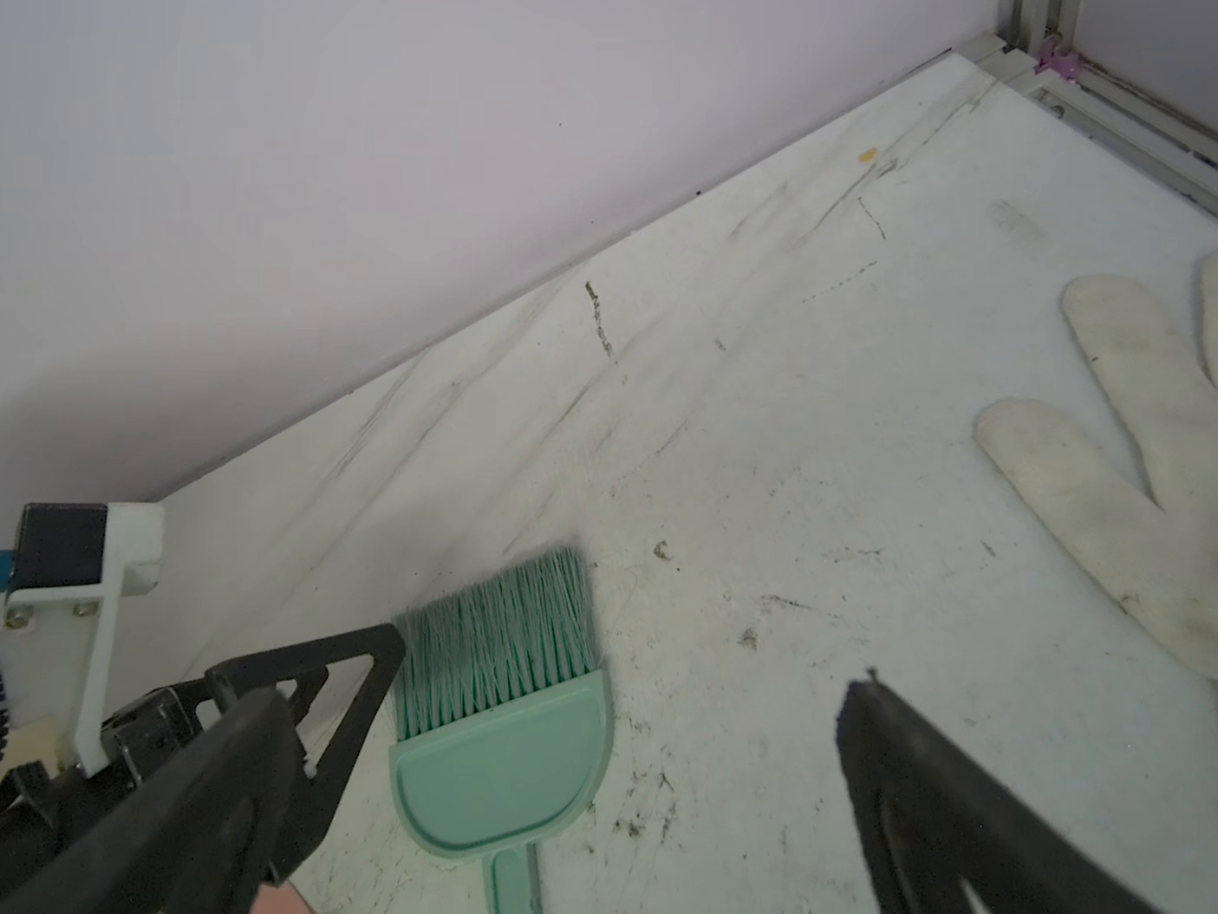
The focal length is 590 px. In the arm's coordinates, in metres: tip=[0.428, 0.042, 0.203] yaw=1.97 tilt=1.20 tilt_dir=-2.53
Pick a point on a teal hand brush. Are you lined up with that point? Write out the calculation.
Teal hand brush: pixel (502, 740)
Where the gripper would land, going straight down: (784, 813)
Gap right in the image ≈ -0.124 m
Gap up in the image ≈ 0.032 m
Image right, in the arm's axes = (cos(yaw), sin(yaw)) = (cos(1.97), sin(1.97)) = (-0.389, 0.921)
Image up, in the arm's axes = (-sin(yaw), cos(yaw)) = (-0.921, -0.389)
Move = gap right · image right + gap up · image up = -0.124 · (-0.389, 0.921) + 0.032 · (-0.921, -0.389) = (0.019, -0.127) m
Goal = tip + move = (0.428, 0.042) + (0.019, -0.127) = (0.447, -0.085) m
Length of the move = √(0.019² + (-0.127)²) = 0.128 m
Lined up (within 0.02 m)? 0.128 ≥ 0.02, so no
